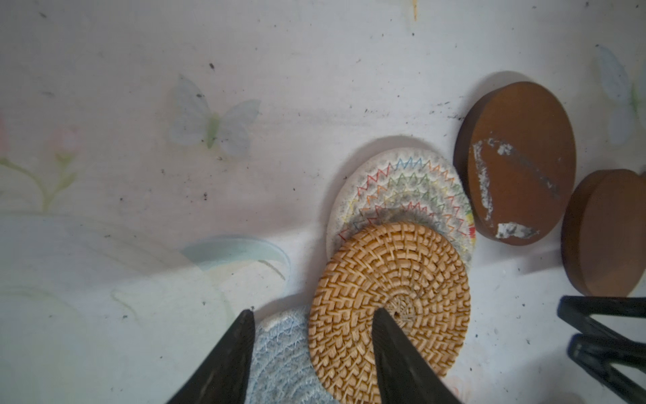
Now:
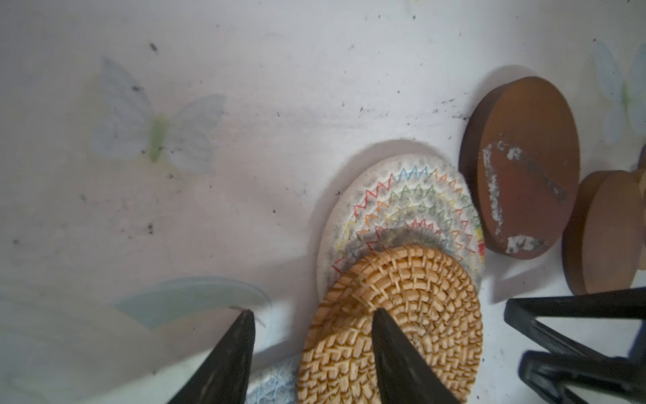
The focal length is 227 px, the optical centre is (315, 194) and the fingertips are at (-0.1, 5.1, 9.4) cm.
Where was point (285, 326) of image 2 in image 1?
[300, 281]
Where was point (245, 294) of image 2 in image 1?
[270, 251]
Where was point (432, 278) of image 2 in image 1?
[423, 251]
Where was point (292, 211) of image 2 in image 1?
[308, 190]
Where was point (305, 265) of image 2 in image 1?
[317, 232]
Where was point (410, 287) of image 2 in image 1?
[403, 256]
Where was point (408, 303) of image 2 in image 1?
[401, 269]
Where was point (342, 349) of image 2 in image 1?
[345, 300]
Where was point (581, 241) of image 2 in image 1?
[578, 234]
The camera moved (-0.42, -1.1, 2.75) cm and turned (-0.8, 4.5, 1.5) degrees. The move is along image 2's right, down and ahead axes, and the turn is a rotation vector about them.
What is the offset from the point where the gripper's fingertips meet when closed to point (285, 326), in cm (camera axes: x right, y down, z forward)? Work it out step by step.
Match in image 1: (300, 281)
Lens distortion: small
With the camera's turn undone = (300, 281) rotated by (0.8, -4.5, -1.5) degrees = (284, 279)
Disparity in y = 279 - 326 = -47 px
Pixels from centre = 279 - 194 = 85 px
Depth = (focal length * move down - pixels from centre * move ahead) / disparity = (227 * (-1.1) - 85 * 2.75) / (-47) = (-249.7 - 233.75) / (-47) = -483.45 / (-47) = 10.3 cm
Right of the camera ≈ -1.3 cm
Down from the camera ≈ 5.6 cm
From the fingertips = (right, down, depth) - fingertips = (-1.3, 5.6, 10.3) - (-0.1, 5.1, 9.4) = (-1.2, 0.5, 0.9) cm
Would the fingertips close on that exact spot? maybe
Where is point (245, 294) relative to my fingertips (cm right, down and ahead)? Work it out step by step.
Match in image 1: (270, 251)
Lens distortion: small
With the camera's turn undone = (270, 251) rotated by (0.8, -4.5, -1.5) degrees = (253, 250)
Disparity in y = 250 - 294 = -44 px
Pixels from centre = 250 - 194 = 56 px
Depth = (focal length * move down - pixels from centre * move ahead) / disparity = (227 * (-1.1) - 56 * 2.75) / (-44) = (-249.7 - 154) / (-44) = -403.7 / (-44) = 9.2 cm
Right of the camera ≈ -2.8 cm
Down from the camera ≈ 3.8 cm
From the fingertips = (right, down, depth) - fingertips = (-2.8, 3.8, 9.2) - (-0.1, 5.1, 9.4) = (-2.7, -1.3, -0.2) cm
Would the fingertips close on that exact spot? maybe
